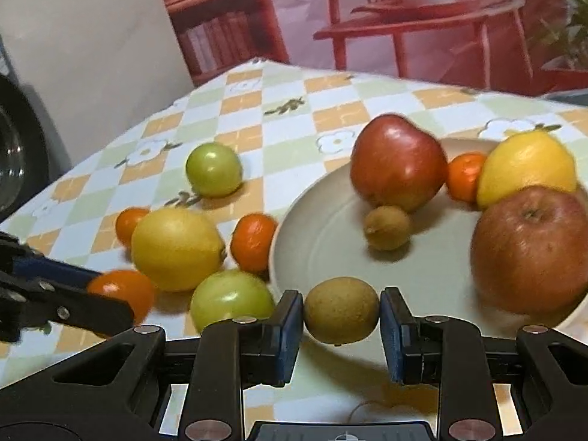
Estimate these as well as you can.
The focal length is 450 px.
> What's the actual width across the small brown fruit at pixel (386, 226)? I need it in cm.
Around 2.8 centimeters.
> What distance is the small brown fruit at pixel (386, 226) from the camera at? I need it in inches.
Around 10.2 inches.
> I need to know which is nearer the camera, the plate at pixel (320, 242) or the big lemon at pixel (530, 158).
The big lemon.
